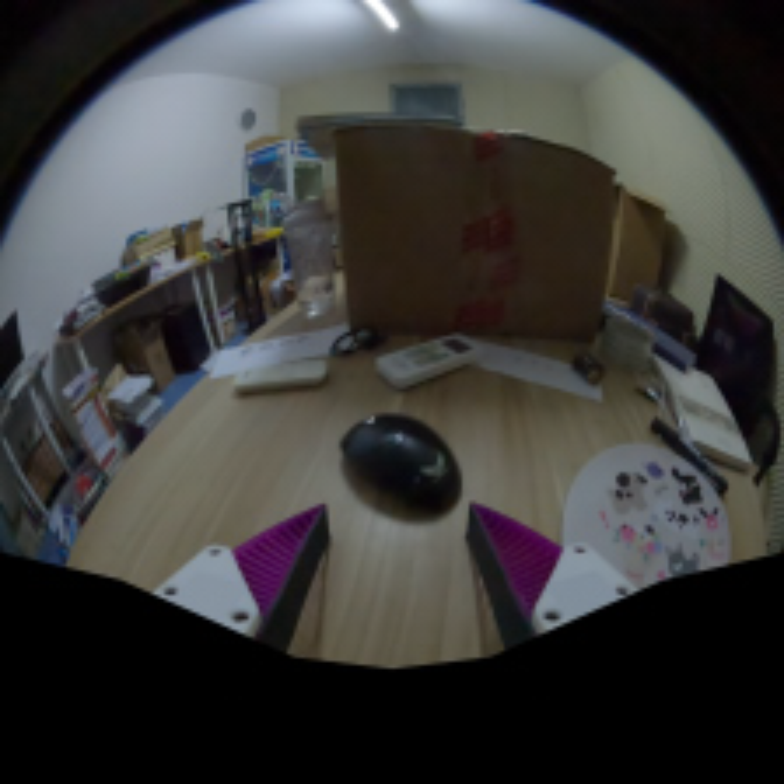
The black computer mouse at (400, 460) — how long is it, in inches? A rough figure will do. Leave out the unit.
4

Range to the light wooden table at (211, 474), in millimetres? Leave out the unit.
236

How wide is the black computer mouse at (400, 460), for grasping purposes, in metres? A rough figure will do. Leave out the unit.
0.06

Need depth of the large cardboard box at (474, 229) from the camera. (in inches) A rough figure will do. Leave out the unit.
14

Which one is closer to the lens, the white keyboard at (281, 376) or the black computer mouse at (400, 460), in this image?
black computer mouse

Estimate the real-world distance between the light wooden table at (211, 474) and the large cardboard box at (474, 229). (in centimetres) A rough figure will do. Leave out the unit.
42

